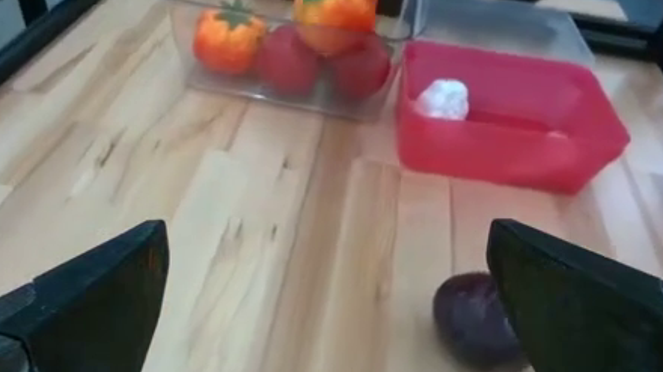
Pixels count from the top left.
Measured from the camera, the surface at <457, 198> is 17 inches away.
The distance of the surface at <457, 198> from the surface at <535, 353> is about 14 inches.
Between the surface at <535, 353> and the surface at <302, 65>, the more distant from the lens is the surface at <302, 65>.
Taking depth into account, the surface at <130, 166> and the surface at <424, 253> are 10 inches apart.
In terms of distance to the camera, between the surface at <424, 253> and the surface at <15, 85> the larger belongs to the surface at <15, 85>.
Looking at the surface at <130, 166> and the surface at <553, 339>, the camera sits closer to the surface at <553, 339>.
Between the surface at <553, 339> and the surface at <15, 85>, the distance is 21 inches.
